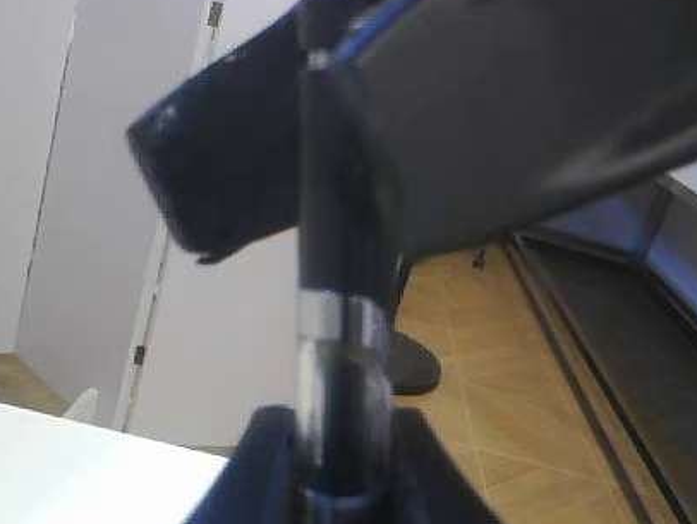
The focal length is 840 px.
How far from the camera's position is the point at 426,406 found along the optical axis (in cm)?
245.2

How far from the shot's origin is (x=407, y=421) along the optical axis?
113mm

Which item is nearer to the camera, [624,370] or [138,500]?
[138,500]

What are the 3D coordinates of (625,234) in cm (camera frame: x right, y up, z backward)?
(140.4, 14.0, -433.4)

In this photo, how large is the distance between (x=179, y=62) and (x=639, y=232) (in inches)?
129.78

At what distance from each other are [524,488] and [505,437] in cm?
24.1

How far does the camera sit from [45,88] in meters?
1.71

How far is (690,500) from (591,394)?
0.56 metres

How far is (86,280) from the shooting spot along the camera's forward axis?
1.74 metres

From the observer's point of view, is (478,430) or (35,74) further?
(478,430)

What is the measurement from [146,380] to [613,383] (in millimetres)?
1896

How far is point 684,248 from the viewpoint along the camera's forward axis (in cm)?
395.5

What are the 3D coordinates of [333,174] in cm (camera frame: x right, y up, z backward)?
(-0.1, 0.8, -8.1)

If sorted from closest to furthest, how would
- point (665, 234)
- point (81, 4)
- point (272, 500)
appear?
point (272, 500) < point (81, 4) < point (665, 234)

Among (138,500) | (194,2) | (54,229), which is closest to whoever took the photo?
(138,500)

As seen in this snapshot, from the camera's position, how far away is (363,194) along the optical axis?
8.1 centimetres

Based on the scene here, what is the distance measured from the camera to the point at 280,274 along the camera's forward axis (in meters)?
1.74

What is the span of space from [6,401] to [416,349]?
1327 mm

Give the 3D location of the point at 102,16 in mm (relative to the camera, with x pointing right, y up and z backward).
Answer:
(-484, 483, -1644)

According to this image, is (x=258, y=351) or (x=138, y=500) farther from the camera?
(x=258, y=351)

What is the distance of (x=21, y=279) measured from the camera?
1.86 m

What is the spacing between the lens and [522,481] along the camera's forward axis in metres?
2.22

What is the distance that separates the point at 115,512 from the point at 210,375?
1.18 meters
